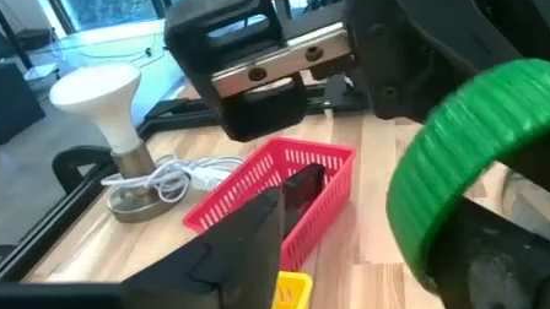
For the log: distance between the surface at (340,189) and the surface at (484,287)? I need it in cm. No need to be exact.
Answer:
32 cm
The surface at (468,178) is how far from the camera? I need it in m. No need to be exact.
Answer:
0.07 m
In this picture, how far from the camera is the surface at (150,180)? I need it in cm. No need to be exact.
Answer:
48 cm
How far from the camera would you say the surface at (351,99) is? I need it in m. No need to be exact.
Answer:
0.58 m
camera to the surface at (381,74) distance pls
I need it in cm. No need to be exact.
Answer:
12 cm
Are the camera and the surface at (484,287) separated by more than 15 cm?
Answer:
No
